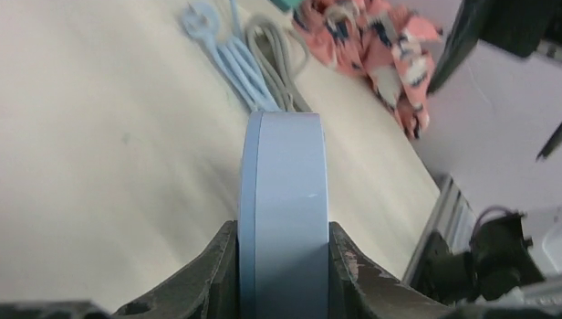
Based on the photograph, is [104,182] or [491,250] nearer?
[104,182]

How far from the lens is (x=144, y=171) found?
317 mm

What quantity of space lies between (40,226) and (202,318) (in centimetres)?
22.0

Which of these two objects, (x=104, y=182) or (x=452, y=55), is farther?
(x=104, y=182)

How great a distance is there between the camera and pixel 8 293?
222 mm

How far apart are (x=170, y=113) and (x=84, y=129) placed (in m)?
0.082

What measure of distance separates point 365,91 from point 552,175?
0.384 metres

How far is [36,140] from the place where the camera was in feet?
0.887

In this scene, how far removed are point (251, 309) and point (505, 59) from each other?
72.5 cm

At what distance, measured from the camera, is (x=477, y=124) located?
29.12 inches

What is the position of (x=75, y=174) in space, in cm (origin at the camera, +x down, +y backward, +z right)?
(1.0, -27.9, -14.4)

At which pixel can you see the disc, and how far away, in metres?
[286, 168], 0.128 metres

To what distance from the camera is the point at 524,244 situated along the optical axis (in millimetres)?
441

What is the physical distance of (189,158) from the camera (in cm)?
35.4

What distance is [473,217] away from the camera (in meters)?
0.791

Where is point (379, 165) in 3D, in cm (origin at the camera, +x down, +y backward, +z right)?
(1.0, -60.0, 15.0)

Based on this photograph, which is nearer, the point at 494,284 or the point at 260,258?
the point at 260,258

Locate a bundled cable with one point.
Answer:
[202,23]

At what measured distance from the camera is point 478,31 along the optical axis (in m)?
0.268
